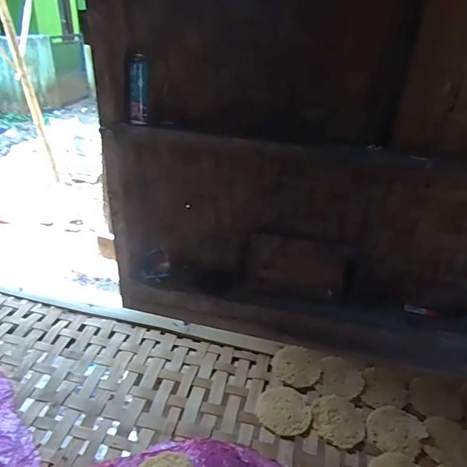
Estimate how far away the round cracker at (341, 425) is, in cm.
58.6
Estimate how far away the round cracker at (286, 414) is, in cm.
59.7
